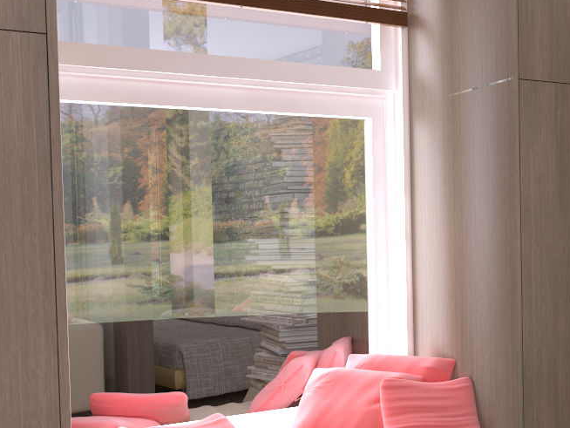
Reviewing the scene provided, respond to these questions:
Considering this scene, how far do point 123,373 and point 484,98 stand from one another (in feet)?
5.08

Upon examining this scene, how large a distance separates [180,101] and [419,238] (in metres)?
1.03

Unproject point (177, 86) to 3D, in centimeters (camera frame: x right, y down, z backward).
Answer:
(-37, -44, -275)

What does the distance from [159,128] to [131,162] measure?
157mm

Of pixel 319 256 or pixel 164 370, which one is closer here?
pixel 164 370

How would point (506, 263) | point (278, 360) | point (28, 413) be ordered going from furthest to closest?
point (278, 360) > point (506, 263) > point (28, 413)

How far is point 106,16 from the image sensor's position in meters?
2.62

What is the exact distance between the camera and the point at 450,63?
2.80 meters

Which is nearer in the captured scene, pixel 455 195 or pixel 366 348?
pixel 455 195

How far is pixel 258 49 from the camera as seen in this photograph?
284cm

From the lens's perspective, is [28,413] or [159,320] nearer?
[28,413]

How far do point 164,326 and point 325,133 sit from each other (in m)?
0.96

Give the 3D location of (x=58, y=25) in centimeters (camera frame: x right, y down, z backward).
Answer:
(-72, -60, -256)

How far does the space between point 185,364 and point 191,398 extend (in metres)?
0.13

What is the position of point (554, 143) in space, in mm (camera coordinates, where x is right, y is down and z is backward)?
(903, -237, -2560)

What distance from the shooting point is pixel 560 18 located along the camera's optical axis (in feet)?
8.48

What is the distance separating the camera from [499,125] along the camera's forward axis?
255 cm

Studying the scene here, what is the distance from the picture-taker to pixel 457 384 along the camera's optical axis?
8.66 feet

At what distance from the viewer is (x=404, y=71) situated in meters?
3.03

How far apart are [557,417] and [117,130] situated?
1.78m

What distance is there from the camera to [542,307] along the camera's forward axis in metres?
2.52

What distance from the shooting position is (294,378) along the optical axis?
9.58 ft

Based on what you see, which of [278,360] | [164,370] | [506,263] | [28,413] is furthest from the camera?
[278,360]
